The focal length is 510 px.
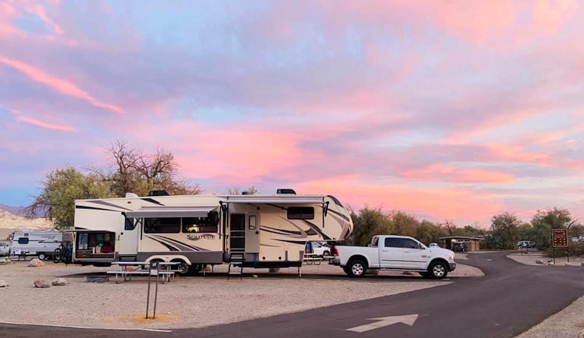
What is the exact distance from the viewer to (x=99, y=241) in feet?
71.2

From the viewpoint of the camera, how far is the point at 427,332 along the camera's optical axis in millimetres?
9430

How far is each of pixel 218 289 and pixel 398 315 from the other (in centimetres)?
766

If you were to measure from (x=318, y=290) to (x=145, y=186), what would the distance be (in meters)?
26.6

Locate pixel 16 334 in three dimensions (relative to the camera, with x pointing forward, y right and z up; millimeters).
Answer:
(9117, -4934, -2966)

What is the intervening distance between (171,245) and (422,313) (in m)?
12.4

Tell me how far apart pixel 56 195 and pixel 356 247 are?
2938 cm

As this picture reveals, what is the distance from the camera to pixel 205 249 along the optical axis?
21.0 m

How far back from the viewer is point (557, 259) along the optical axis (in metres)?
42.7

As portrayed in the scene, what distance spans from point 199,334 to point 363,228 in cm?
4369

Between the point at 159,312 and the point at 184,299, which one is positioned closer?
the point at 159,312

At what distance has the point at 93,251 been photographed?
21.6 meters

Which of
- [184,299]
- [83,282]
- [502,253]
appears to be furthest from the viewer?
[502,253]

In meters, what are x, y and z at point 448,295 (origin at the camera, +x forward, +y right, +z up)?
(15.23, 4.69, -3.79)

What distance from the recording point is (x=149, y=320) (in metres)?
10.8

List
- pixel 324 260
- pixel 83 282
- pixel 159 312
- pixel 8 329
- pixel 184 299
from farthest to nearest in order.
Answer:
pixel 324 260 → pixel 83 282 → pixel 184 299 → pixel 159 312 → pixel 8 329

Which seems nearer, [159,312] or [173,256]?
[159,312]

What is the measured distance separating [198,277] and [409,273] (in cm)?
1005

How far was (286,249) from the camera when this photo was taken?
2111 cm

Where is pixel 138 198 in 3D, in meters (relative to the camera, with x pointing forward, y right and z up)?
(21.66, -6.54, -1.27)

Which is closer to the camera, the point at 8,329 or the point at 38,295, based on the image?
the point at 8,329

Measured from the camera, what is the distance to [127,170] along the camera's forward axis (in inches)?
1671

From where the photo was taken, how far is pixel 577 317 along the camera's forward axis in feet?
35.8
